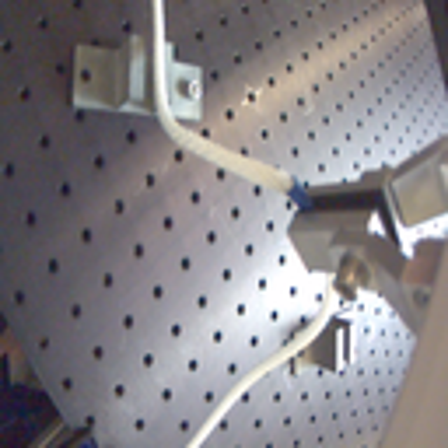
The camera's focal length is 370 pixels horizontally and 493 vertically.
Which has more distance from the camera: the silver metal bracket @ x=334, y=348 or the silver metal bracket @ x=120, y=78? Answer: The silver metal bracket @ x=334, y=348
